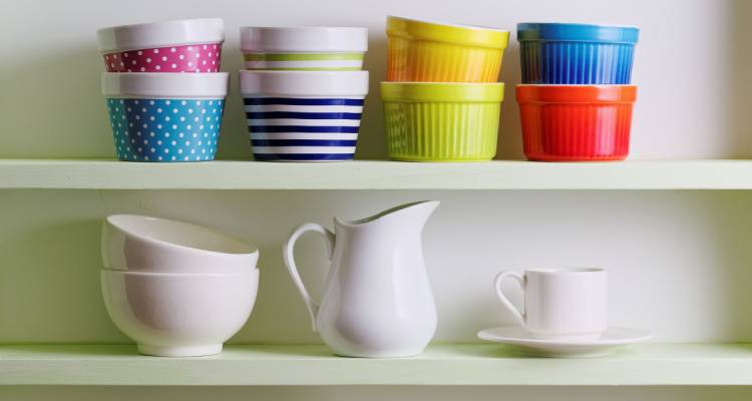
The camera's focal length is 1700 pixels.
### Compute the depth of the white ceramic bowl at (x=178, y=309) in camera coordinates. (Unit: cm) Tell me briefly.
About 122 centimeters from the camera.

### Between the white saucer at (x=565, y=346) and the white pitcher at (x=373, y=284), what's the distance in cm? Tell me briefly.
Roughly 14 centimeters in a straight line.

### What is the distance between the camera and the white pitcher in cm? Tell me briefly.
123 centimeters from the camera.

### Give me the range from the camera to point (x=306, y=344). (Unit: cm) Tell me briefly.
Depth: 132 centimeters.

### Need depth of the white saucer at (x=565, y=346) from the camera. (Unit: cm) Tell me briefly.
123 centimeters from the camera.

### What is the direct line distance between the white ceramic bowl at (x=178, y=309) and point (x=74, y=58) in cm? Tell me briefly.
Around 22 centimeters.

### distance from point (x=656, y=272) to point (x=306, y=344) in cm? Tell me briefly.
Somewhere around 28 centimeters.

### Find the distance between point (x=74, y=58) and the camera. (Unit: cm) Tell me briefly.
Approximately 131 centimeters.

